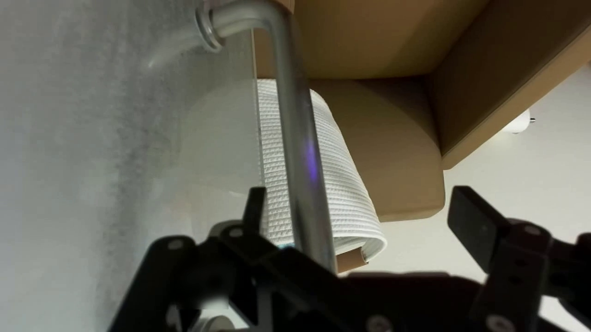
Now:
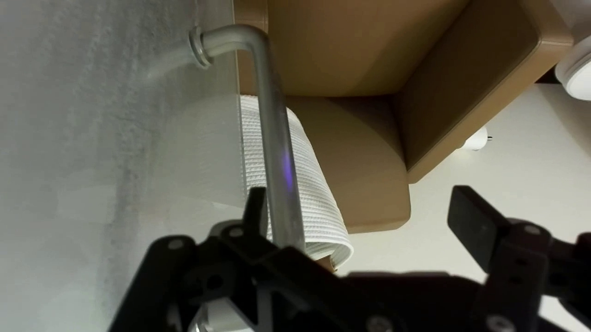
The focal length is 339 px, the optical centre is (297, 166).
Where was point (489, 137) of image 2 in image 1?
[532, 119]
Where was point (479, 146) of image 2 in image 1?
[521, 129]
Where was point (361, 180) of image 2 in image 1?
[392, 167]
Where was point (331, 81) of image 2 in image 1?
[360, 62]
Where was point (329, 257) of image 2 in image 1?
[360, 249]
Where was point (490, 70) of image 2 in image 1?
[541, 44]
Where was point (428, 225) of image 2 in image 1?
hidden
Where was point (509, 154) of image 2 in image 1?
[555, 137]
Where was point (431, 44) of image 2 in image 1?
[472, 18]
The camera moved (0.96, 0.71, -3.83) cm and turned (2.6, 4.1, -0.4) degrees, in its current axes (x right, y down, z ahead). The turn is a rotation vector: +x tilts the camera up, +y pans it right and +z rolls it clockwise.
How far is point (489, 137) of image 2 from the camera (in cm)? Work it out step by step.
In image 1: (532, 119)
Lens distortion: small
Without the rotation = (532, 119) rotated by (-2.6, -4.1, 0.4) degrees = (497, 138)
Parallax in x = 497 - 489 = 8 px, too small to triangulate
Depth by eye ≈ 143.4 cm
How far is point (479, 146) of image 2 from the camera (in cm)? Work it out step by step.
In image 1: (521, 129)
Lens distortion: small
Without the rotation = (521, 129) rotated by (-2.6, -4.1, 0.4) degrees = (487, 147)
Parallax in x = 487 - 479 = 8 px, too small to triangulate
Depth by eye ≈ 137.8 cm
